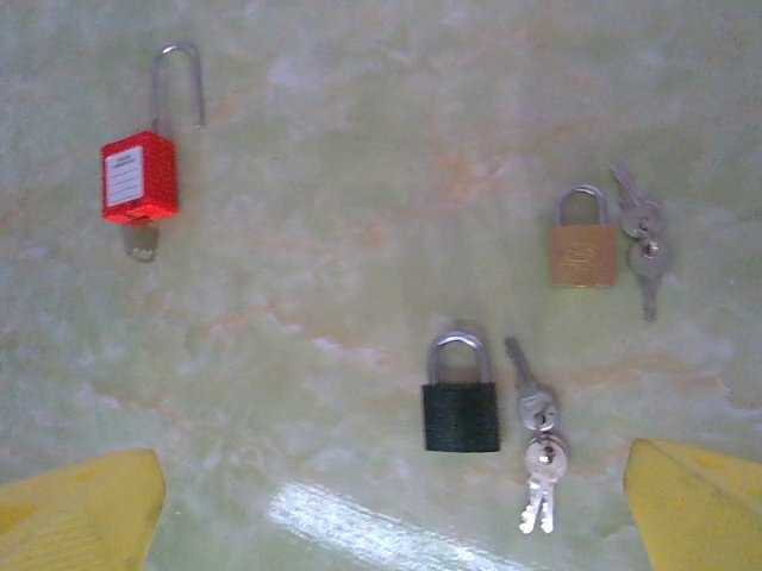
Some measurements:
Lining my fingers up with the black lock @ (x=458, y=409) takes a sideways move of one inch to the right.
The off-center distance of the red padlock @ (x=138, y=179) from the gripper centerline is five inches to the left.
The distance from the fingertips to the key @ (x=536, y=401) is five inches.
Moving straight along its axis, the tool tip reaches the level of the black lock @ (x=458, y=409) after three inches.
